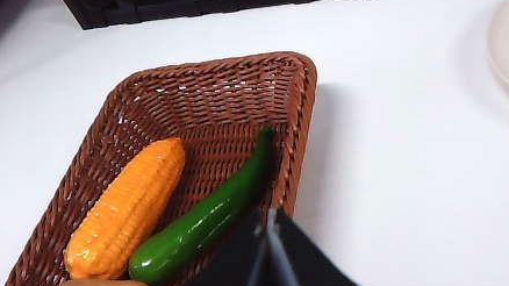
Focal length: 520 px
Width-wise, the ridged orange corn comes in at 4.6 cm.
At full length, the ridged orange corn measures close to 13.3 cm.
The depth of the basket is 47.7 cm.
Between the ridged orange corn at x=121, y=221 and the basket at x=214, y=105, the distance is 14.4 cm.
